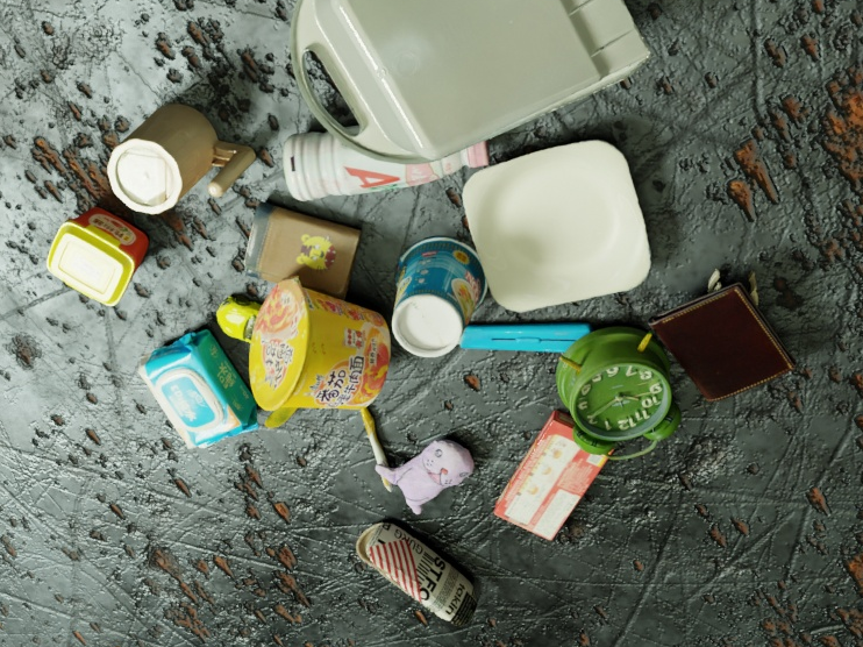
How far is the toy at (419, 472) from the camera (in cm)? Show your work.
Opposite edges: (404, 498), (469, 451)
Real span ≈ 9.3 cm
Span in the image = √((469 − 404)² + (498 − 451)²) = 80 px
Focal length ≈ 1070 px
Distance from the camera = focal length × real span ÷ span in the image = 1070 × 9.3 ÷ 80 = 124.4 cm
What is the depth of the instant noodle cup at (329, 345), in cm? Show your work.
Opposite edges: (249, 343), (392, 343)
Real span ≈ 15.0 cm
Span in the image = 392 − 249 = 143 px
Distance from the camera = focal length × real span ÷ span in the image = 1070 × 15.0 ÷ 143 = 112.2 cm
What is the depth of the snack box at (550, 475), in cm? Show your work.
Opposite edges: (570, 418), (503, 520)
Real span ≈ 13.8 cm
Span in the image = √((570 − 503)² + (520 − 418)²) = 122 px
Distance from the camera = focal length × real span ÷ span in the image = 1070 × 13.8 ÷ 122 = 121.0 cm
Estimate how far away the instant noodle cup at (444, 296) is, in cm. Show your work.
Opposite edges: (438, 236), (438, 357)
Real span ≈ 12.3 cm
Span in the image = 357 − 236 = 121 px
Distance from the camera = focal length × real span ÷ span in the image = 1070 × 12.3 ÷ 121 = 108.8 cm
